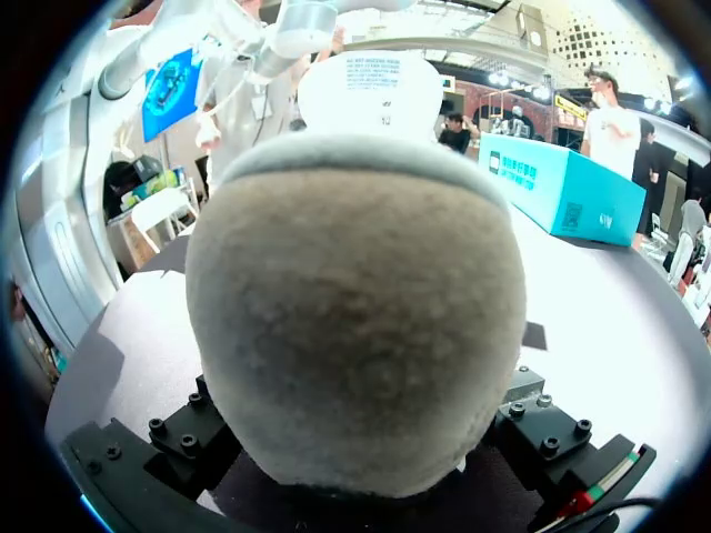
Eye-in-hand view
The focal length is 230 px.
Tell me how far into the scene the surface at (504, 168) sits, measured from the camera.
Approximately 0.411 m.

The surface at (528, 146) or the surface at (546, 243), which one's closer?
Pretty sure it's the surface at (546, 243).

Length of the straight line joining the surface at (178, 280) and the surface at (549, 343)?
Best guess: 0.369 m.

